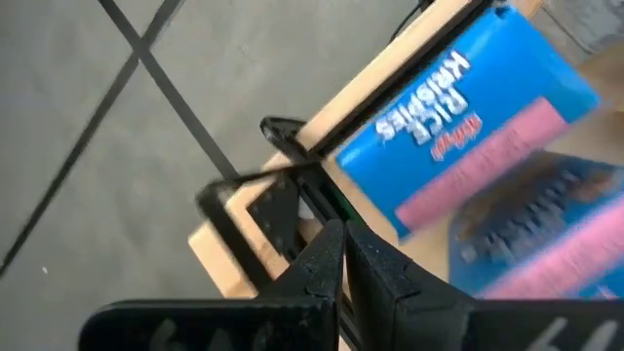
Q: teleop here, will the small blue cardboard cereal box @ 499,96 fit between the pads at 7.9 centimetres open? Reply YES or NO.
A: YES.
